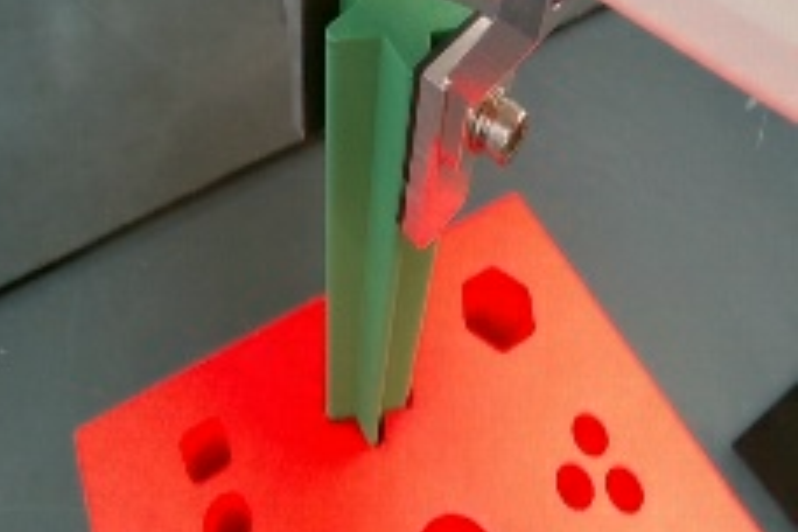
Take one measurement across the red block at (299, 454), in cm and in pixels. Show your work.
Real span ~ 25.5 cm
Opposite edges: (78, 454), (701, 454)
Span in the image = 701 - 78 = 623 px
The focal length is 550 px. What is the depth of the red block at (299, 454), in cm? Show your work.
Distance from the camera = focal length * real span / span in the image = 550 * 25.5 / 623 = 22.5 cm
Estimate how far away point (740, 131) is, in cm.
39.3
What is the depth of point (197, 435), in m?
0.23
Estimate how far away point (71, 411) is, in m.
0.28
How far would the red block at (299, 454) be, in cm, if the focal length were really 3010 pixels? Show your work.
Distance from the camera = focal length * real span / span in the image = 3010 * 25.5 / 623 = 123.2 cm
